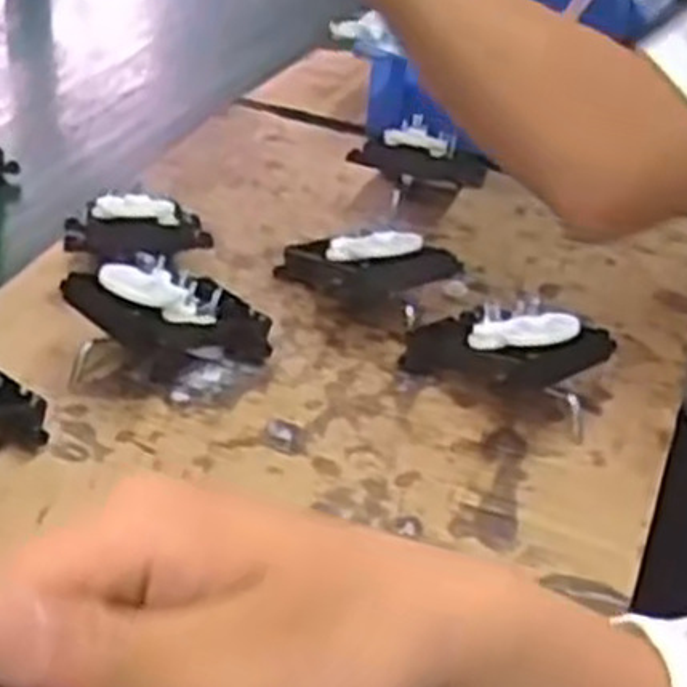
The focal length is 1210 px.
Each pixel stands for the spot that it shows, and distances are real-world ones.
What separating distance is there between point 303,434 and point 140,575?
0.347 metres

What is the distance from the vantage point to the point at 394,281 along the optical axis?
0.677 meters

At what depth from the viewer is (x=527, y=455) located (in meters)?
0.618

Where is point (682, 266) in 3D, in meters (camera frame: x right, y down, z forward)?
(0.226, -0.051, 0.798)

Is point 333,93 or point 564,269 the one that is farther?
point 333,93

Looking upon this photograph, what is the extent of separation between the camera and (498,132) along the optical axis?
2.227 feet

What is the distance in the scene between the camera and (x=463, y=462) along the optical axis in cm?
60.9

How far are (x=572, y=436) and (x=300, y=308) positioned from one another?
0.181 m

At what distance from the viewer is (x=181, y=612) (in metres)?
0.272

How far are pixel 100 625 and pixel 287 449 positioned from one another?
0.343 metres

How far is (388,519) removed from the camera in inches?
22.41

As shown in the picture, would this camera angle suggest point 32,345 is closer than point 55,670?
No

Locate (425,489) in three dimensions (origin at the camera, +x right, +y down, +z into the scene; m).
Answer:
(0.040, 0.071, 0.588)

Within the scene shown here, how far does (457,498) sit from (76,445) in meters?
0.188

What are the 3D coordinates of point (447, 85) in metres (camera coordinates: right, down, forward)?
(0.061, -0.150, 0.700)

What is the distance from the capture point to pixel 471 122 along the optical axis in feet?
2.283

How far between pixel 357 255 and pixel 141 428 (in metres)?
0.162

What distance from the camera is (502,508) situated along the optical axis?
58.1 cm

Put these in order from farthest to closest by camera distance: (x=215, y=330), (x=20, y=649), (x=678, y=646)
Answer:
(x=215, y=330), (x=678, y=646), (x=20, y=649)

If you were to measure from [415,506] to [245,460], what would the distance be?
0.086 metres

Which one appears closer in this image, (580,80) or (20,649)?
(20,649)

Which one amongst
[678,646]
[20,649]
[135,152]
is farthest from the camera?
[135,152]

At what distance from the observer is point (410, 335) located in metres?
0.677
